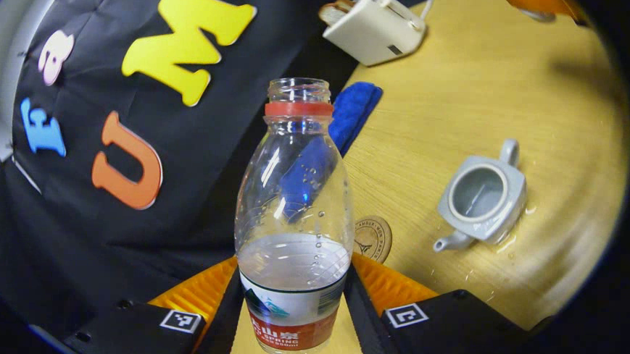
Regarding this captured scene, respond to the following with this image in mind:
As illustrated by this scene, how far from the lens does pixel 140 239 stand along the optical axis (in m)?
0.56

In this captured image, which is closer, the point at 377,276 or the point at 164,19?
the point at 377,276

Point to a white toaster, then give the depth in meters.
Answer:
(376, 25), 0.330 meters

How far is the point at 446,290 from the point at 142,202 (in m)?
0.73

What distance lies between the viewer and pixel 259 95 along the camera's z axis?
510 mm

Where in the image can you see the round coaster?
(374, 239)

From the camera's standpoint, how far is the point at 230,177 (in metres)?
0.57

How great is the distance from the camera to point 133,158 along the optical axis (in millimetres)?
490

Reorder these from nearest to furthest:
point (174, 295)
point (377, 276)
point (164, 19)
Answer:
point (174, 295) → point (377, 276) → point (164, 19)

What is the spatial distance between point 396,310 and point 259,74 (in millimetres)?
564

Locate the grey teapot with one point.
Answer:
(482, 197)

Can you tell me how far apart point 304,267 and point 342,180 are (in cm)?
4.6

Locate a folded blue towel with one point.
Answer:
[354,109]

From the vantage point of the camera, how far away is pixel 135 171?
1.652 ft

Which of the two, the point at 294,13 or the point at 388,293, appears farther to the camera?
the point at 294,13

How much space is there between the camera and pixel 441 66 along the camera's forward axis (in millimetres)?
306

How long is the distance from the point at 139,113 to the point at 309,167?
61.1 centimetres

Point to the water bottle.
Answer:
[294, 221]

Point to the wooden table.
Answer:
(484, 83)

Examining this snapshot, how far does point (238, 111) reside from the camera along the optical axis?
51.2 cm

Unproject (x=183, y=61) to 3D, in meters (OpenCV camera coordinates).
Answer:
(-0.323, -0.320, 0.430)

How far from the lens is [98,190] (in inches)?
19.43

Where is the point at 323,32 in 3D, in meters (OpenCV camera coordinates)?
(0.032, -0.419, 0.480)
